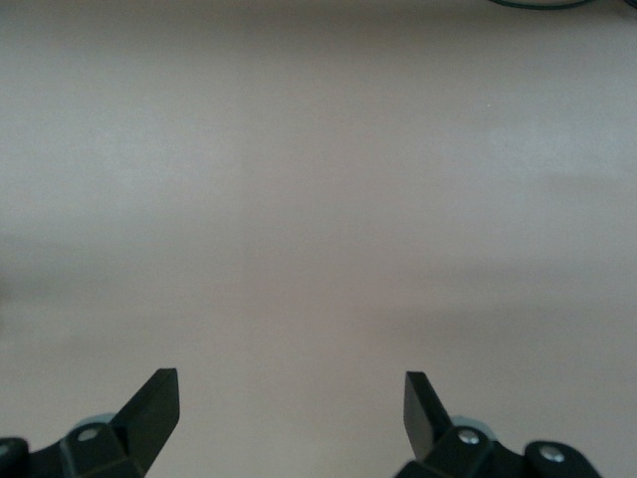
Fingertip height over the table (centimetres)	40.8
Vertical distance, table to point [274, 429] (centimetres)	0.0
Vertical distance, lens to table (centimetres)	56.4
